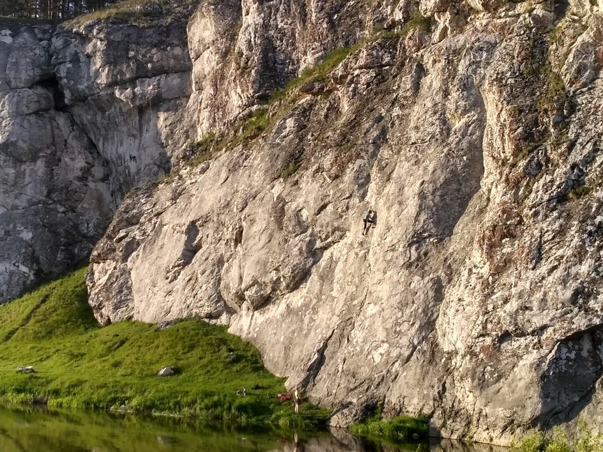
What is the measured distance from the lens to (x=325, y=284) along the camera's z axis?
2007 inches

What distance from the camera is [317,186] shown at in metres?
55.2

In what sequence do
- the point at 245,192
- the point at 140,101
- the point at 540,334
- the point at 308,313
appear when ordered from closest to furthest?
the point at 540,334, the point at 308,313, the point at 245,192, the point at 140,101

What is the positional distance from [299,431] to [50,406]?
55.4ft

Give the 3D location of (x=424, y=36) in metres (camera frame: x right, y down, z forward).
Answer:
(7.75, -12.05, 55.44)

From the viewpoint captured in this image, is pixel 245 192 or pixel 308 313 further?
pixel 245 192

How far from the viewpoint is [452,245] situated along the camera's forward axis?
4514cm

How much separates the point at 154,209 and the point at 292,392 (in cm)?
2595

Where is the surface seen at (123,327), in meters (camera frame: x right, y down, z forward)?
(-12.66, 7.22, 60.98)

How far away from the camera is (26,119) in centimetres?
7645

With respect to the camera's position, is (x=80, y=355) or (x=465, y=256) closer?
(x=465, y=256)

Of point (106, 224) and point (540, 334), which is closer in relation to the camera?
point (540, 334)

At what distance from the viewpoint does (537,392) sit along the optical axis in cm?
3693

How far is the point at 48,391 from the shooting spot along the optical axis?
51966 mm

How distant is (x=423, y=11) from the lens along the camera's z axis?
56087 mm

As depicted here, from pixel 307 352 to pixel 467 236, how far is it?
11.0 metres

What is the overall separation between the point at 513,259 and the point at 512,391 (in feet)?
21.2

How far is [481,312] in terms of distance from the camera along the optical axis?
134 feet

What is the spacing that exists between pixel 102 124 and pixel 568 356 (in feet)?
170

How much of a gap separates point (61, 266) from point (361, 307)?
36.4 meters

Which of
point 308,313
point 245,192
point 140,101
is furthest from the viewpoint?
point 140,101

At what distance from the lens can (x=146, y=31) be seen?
76612 mm

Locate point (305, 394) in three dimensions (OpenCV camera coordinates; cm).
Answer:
(14, 886, 4605)
